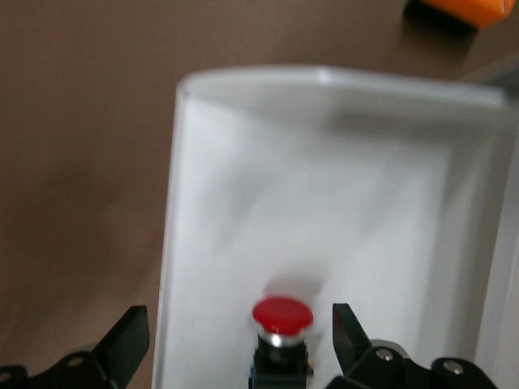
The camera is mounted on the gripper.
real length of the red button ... 1.9 inches
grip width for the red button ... 1.2 inches
